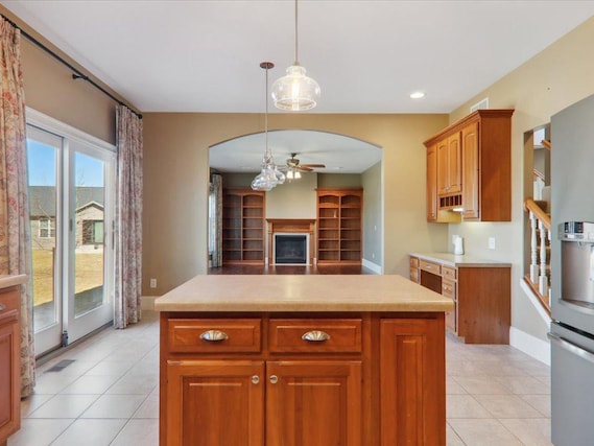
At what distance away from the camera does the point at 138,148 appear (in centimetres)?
482

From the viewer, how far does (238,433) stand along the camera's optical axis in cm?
154

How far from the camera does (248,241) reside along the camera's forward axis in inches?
441

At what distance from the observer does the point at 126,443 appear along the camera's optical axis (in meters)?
2.13

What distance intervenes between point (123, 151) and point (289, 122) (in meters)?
2.18

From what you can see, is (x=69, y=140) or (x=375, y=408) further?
(x=69, y=140)

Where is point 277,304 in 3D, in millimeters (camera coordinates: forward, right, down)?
(1546, -83, 338)

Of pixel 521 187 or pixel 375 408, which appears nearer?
pixel 375 408

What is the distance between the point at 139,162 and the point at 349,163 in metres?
5.58

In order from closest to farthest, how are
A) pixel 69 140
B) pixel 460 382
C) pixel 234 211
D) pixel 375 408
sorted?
pixel 375 408
pixel 460 382
pixel 69 140
pixel 234 211

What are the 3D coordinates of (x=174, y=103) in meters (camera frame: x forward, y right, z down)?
(4.86, -1.60, -1.56)

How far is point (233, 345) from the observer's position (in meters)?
1.55

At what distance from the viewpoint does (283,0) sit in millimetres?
2618

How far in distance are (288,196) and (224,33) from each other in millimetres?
7812

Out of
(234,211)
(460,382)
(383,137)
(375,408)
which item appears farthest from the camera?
(234,211)

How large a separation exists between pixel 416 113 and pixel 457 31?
2.19 metres

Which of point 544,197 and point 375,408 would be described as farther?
point 544,197

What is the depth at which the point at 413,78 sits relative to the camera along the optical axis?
4013 mm

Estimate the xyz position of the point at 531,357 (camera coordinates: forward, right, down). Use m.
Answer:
(3.56, 2.23, 1.28)

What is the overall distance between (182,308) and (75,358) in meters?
2.61

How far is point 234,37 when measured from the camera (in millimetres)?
3139

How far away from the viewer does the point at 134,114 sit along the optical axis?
4.71 meters

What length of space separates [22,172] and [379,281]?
8.58 feet
